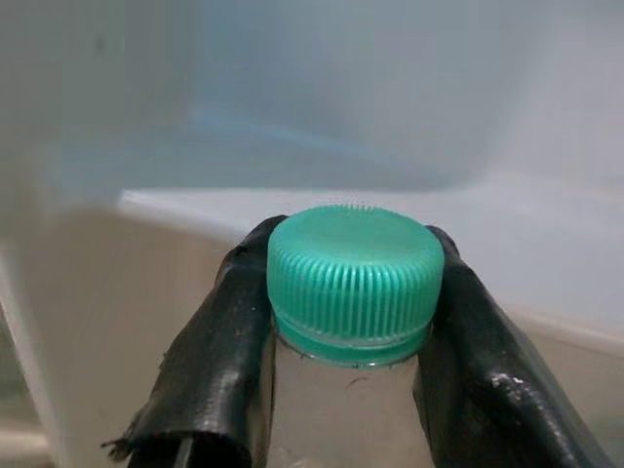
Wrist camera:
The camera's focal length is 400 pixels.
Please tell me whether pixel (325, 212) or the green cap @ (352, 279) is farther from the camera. Pixel (325, 212)
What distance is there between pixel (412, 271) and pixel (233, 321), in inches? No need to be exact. 1 inch
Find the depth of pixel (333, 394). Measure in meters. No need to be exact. 0.07 meters
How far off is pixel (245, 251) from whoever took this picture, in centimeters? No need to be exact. 7 centimeters
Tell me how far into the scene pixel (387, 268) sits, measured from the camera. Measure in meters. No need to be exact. 0.06 meters
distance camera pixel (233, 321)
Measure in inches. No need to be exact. 2 inches
